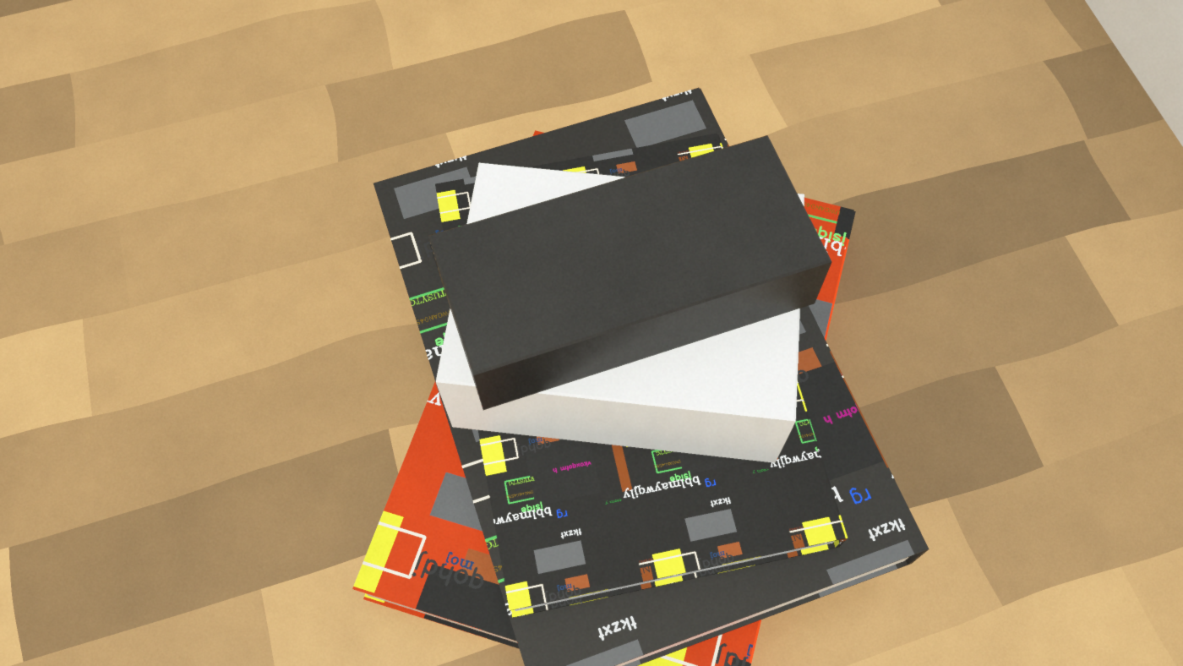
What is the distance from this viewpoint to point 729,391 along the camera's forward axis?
375 millimetres

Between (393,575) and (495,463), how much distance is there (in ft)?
0.237

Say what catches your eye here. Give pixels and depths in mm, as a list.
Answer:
- box (628, 270): 358 mm

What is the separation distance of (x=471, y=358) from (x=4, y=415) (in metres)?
0.286

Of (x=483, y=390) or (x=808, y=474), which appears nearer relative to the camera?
(x=483, y=390)

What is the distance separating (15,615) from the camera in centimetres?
45.6

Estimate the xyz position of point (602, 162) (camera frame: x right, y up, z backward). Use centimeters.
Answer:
(0.5, 7.8, -47.6)

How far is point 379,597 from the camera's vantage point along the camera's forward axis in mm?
453

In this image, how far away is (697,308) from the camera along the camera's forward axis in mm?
356

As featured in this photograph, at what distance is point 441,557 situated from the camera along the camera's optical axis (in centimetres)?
44.3

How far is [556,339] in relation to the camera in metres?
0.347

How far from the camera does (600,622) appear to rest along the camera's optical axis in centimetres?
40.4

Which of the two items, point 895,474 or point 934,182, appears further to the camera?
point 934,182

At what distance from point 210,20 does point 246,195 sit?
12.4 cm

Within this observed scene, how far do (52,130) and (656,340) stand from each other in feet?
1.280

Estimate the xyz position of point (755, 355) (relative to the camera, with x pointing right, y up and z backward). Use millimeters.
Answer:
(60, -8, -381)

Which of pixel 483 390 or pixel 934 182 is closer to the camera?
pixel 483 390

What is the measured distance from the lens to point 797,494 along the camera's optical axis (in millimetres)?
409
